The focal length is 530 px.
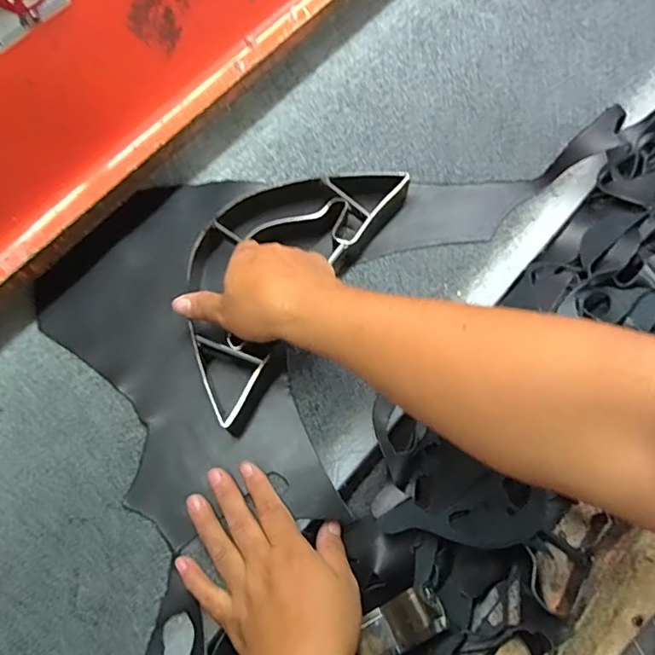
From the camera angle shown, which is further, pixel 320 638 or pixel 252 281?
pixel 252 281

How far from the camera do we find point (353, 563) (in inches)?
15.71

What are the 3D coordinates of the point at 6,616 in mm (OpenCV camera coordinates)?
(-234, 211, 384)

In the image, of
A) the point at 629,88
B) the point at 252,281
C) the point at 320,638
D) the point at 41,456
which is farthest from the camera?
the point at 629,88

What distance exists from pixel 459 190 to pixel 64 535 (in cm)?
45.5

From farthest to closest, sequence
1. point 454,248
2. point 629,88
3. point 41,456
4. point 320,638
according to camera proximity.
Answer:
1. point 629,88
2. point 454,248
3. point 41,456
4. point 320,638

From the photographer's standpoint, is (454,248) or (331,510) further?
(454,248)

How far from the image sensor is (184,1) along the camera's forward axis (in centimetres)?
42.4

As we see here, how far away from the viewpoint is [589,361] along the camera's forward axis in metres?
0.25

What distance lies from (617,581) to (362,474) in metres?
0.20

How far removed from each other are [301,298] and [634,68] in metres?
0.47

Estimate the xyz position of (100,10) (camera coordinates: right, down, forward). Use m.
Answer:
(-0.162, -0.226, 0.376)

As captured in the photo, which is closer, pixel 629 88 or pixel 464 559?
pixel 464 559

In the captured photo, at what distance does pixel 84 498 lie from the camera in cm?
41.6

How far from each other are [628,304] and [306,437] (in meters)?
0.29

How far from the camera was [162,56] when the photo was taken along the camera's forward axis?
437 mm

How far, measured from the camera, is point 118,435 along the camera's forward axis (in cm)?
43.6

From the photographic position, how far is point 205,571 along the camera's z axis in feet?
1.27

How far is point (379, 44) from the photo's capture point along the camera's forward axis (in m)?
0.59

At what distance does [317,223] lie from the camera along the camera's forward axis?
0.47 meters

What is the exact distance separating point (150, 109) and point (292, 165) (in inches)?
5.61

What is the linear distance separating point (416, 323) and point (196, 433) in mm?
222

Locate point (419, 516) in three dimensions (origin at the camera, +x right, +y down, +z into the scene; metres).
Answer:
(0.067, 0.139, 0.387)
